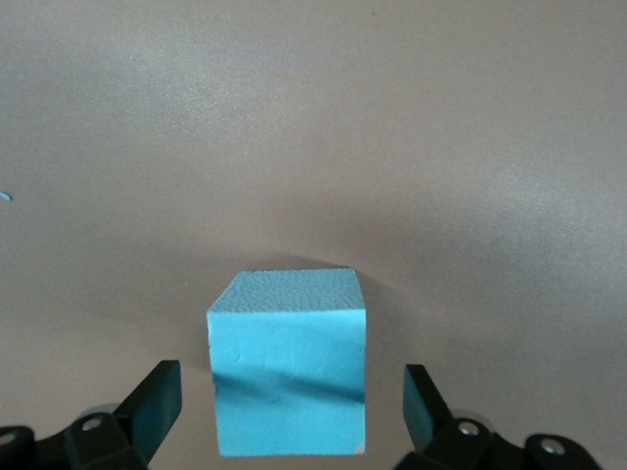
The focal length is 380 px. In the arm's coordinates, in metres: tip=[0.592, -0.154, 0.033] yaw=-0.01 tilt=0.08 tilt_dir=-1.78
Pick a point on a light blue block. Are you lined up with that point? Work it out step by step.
Light blue block: pixel (290, 368)
Where the gripper would land: (292, 382)
Gap right in the image ~ 0.002 m
Gap up in the image ~ 0.018 m
Image right, in the arm's axes = (cos(yaw), sin(yaw)) = (cos(-0.01), sin(-0.01)) = (1.000, -0.010)
Image up, in the arm's axes = (-sin(yaw), cos(yaw)) = (0.010, 1.000)
Move = gap right * image right + gap up * image up = 0.002 * (1.000, -0.010) + 0.018 * (0.010, 1.000) = (0.002, 0.018) m
Goal = tip + move = (0.592, -0.154) + (0.002, 0.018) = (0.594, -0.136) m
Length of the move = sqrt(0.002**2 + 0.018**2) = 0.018 m
Lined up (within 0.02 m)? 0.018 < 0.02, so yes
